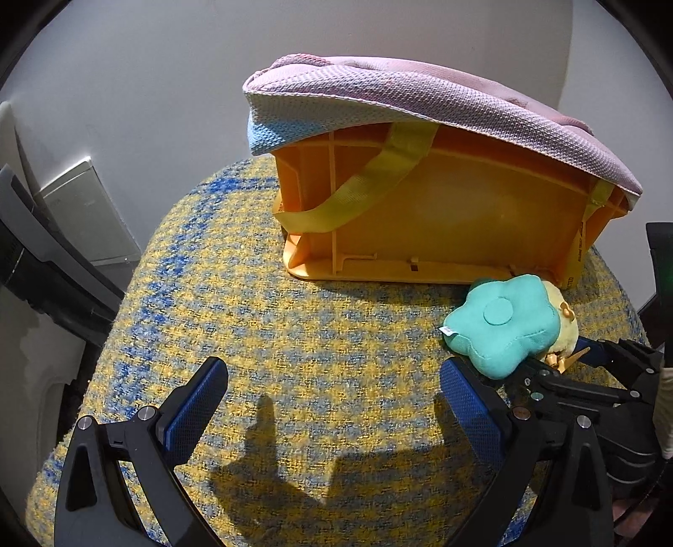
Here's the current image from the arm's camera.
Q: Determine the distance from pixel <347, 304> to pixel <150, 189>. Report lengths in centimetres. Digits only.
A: 51.2
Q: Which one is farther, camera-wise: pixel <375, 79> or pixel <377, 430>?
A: pixel <377, 430>
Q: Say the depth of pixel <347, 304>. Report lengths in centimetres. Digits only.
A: 18.3
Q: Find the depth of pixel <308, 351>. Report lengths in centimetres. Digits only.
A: 16.3
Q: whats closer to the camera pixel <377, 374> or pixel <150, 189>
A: pixel <377, 374>
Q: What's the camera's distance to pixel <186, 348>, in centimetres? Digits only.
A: 16.3
